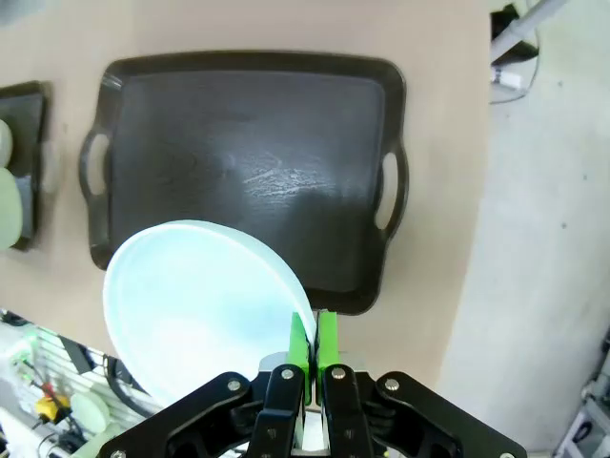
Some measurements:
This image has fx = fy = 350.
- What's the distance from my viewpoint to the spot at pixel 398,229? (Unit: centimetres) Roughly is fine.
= 40
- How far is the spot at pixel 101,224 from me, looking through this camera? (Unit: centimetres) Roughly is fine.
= 43
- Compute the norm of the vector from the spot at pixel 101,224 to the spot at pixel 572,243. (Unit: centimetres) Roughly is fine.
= 163
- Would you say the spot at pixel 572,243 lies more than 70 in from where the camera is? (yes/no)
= No.
